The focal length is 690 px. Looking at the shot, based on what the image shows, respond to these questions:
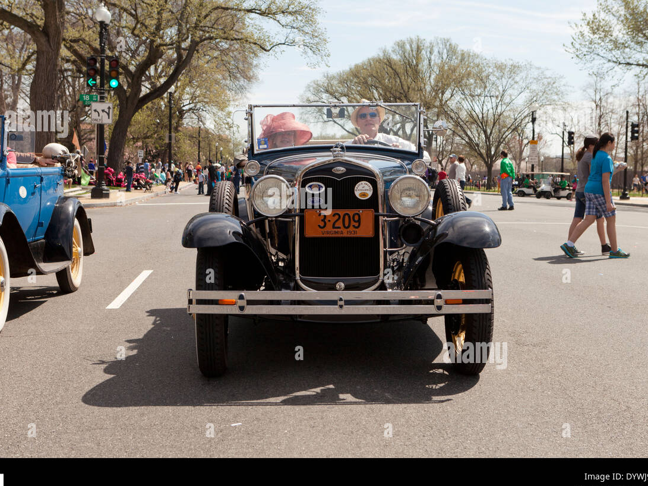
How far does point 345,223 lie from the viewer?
4.63 m

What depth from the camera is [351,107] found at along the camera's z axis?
21.3 feet

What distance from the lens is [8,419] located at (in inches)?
141

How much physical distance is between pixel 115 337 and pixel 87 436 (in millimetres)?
2116

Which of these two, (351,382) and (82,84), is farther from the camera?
(82,84)

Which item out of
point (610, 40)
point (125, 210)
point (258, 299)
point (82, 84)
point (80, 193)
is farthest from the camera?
point (82, 84)

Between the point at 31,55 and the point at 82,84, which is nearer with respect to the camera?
the point at 31,55

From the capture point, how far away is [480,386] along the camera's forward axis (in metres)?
4.27

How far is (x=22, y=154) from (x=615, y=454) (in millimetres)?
6106

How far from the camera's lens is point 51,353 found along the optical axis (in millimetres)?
4899

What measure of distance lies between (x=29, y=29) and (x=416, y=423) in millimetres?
20107

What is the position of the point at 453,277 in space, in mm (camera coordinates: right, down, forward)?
(921, 242, 4921)

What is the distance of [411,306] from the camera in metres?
4.14

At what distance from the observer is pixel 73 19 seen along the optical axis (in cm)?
3061

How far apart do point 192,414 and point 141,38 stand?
2816 centimetres

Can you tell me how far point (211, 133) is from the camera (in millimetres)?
60471

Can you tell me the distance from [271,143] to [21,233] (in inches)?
92.8

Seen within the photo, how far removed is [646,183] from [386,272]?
58918 millimetres

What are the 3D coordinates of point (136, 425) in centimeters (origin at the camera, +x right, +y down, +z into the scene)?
(-96, 93, 351)

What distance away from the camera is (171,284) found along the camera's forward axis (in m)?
7.83

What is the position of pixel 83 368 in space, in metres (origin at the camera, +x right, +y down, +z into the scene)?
(-1.61, 0.84, 4.55)
